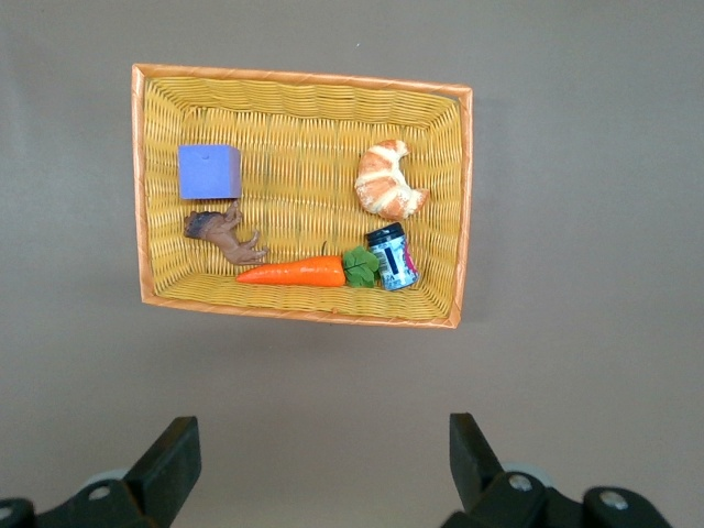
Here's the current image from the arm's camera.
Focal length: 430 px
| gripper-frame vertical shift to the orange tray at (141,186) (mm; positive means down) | -114 |
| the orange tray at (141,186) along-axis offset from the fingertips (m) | 0.353 |
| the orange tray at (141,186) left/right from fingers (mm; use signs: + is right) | -238 |
